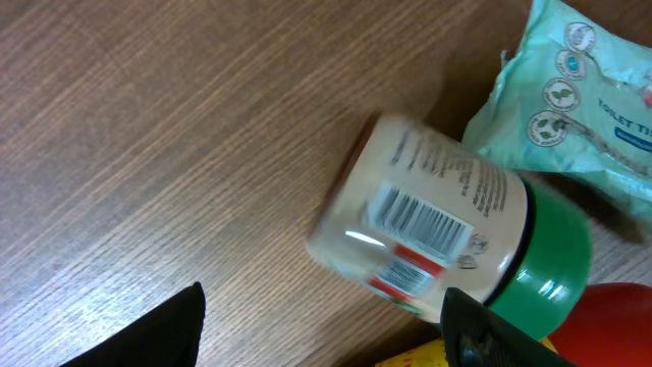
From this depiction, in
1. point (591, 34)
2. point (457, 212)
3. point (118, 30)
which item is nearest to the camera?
point (457, 212)

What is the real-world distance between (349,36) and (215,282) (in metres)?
0.147

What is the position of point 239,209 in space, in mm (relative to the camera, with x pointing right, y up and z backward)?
(-44, -14, -174)

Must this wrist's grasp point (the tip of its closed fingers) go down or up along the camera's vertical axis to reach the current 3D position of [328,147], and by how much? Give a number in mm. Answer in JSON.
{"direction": "up", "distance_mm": 53}

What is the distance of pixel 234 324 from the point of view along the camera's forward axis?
6.90 inches

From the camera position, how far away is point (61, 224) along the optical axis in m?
0.178

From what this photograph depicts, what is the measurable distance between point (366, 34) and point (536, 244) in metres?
0.124

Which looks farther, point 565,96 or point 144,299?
point 144,299

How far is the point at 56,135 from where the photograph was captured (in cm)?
17.7

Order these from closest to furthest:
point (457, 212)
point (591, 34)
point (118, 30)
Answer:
point (457, 212) < point (591, 34) < point (118, 30)

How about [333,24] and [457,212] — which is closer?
[457,212]

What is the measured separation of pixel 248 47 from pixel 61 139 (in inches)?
4.44

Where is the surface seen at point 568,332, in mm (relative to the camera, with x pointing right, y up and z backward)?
(95, -58, -127)

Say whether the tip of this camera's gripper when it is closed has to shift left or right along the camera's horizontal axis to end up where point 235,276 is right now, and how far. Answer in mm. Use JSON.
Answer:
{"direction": "left", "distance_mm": 46}

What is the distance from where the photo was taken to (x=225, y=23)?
0.564ft

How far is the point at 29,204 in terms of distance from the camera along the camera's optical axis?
17.8 cm

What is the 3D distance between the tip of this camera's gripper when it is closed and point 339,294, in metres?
0.082

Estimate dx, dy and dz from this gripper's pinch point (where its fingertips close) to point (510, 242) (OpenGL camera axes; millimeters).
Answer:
(70, 13, -27)

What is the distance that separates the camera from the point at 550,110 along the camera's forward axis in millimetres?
141

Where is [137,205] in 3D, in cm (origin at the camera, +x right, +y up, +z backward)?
(-10.0, -1.2, -17.6)

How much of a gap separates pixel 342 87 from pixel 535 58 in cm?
8.8

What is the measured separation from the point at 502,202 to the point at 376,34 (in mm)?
103

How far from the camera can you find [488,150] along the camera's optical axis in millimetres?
145

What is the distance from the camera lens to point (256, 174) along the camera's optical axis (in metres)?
0.173

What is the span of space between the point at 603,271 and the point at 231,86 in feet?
0.714

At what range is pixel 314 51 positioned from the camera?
0.170 metres
